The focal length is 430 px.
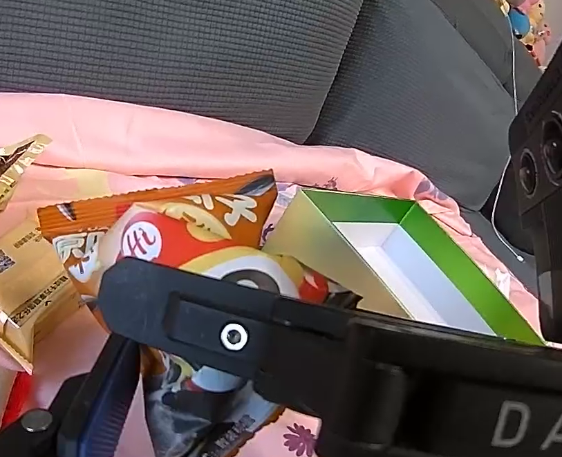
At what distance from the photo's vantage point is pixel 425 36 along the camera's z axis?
0.610 m

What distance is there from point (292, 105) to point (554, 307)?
480 mm

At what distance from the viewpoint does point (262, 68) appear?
466mm

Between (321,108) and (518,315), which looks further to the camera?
(321,108)

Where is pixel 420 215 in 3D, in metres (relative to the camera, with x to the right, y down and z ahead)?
(0.156, -0.015, 0.457)

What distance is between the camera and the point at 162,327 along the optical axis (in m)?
0.080

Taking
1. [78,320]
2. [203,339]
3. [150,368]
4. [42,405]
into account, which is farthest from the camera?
[78,320]

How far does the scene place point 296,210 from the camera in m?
0.325

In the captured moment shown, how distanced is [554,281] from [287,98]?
46.5 centimetres

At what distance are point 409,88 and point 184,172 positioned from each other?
0.420 metres

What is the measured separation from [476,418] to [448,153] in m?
0.825

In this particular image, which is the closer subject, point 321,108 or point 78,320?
point 78,320

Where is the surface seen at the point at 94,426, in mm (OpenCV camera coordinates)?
(-37, 40, 73)

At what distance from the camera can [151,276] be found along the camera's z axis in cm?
8.3

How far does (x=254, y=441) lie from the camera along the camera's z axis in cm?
21.6

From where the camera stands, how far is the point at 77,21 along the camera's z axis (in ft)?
1.031

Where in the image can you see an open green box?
(381,258)

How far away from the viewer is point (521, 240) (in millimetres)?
1042
